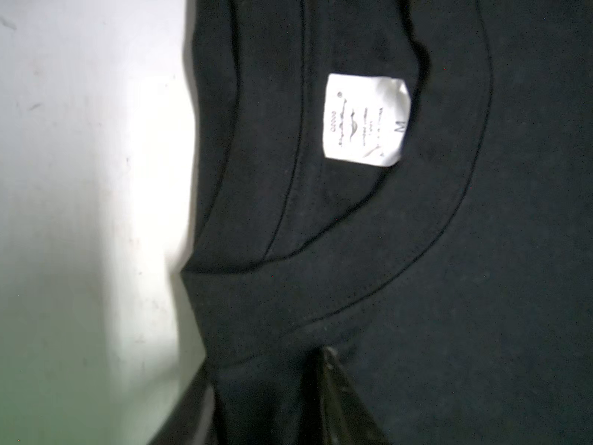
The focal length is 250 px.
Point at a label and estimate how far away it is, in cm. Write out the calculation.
Location: (365, 119)
Endpoints: (323, 115), (407, 124)
Size in the image = sqrt((407 - 323)^2 + (124 - 115)^2) = 84 px
Real size: about 3.0 cm
Distance from the camera = focal length * real size / size in the image = 250 * 3.0 / 84 = 8.9 cm
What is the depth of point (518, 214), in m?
0.09
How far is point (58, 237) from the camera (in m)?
0.09
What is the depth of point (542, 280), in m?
0.09
